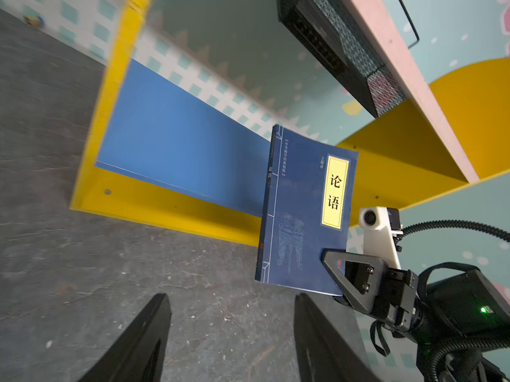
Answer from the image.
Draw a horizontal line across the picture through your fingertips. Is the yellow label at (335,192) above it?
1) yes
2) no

1

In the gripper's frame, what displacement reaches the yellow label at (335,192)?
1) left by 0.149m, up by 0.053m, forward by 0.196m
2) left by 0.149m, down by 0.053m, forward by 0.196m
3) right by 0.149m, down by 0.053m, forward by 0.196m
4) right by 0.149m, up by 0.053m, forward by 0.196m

3

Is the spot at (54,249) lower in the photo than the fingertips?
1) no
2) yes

1

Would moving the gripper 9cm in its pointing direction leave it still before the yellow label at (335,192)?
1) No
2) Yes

2

